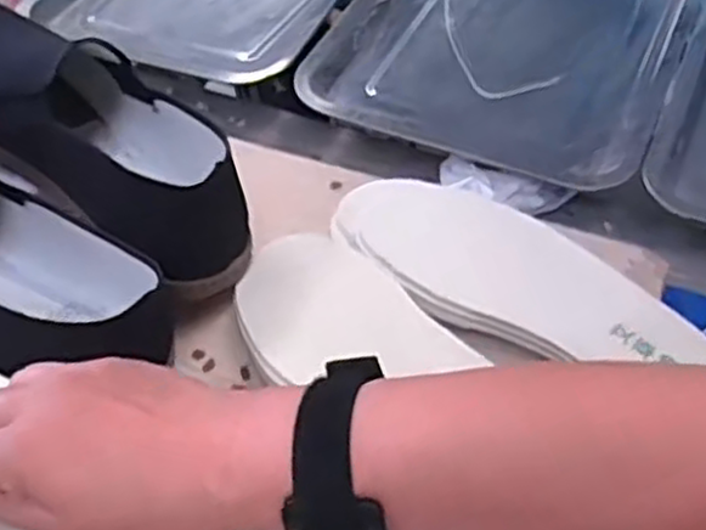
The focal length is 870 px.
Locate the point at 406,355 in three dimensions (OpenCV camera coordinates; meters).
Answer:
(0.031, 0.050, 0.489)

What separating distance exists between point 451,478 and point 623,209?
0.398 meters

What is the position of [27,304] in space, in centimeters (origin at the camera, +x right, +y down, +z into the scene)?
(-17.8, 2.1, 50.3)

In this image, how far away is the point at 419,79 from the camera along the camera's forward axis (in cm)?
69.1

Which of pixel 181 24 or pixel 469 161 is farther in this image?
pixel 181 24

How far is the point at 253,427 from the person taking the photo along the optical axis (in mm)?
320

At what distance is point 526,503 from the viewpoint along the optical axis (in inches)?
11.07

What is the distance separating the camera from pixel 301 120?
0.713 m

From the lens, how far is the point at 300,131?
0.701 m

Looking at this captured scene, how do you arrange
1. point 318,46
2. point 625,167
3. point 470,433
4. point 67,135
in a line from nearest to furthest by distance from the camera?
point 470,433 → point 67,135 → point 625,167 → point 318,46

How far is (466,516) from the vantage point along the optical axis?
0.964 ft

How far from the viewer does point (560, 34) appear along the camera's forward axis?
73.1 centimetres

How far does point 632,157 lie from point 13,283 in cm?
40.4

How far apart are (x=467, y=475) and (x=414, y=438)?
22 mm

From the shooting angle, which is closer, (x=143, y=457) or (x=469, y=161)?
(x=143, y=457)

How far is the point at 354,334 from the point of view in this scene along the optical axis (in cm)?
50.1

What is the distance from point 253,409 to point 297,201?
0.297 m

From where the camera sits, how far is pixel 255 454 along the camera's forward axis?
0.314 metres

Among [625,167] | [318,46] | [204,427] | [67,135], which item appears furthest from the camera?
[318,46]

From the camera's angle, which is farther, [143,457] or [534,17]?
[534,17]

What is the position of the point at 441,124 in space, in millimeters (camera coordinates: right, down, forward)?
(67, -106, 649)

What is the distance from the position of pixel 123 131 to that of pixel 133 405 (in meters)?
0.287

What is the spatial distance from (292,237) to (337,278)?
5.5 centimetres
